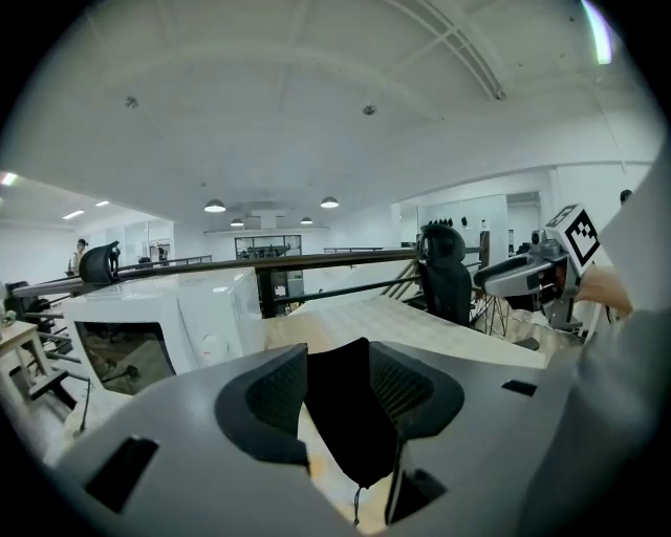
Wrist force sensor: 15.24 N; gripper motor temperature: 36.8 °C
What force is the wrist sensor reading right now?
The wrist force sensor reads 15.24 N.
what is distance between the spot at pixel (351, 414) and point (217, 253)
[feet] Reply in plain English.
Straight line: 23.8 feet.
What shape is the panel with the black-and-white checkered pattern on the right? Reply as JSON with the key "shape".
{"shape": "square"}
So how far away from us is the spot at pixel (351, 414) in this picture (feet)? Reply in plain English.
0.8 feet or so.
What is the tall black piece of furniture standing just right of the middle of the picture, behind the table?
An office chair
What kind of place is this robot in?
A large white indoor workspace
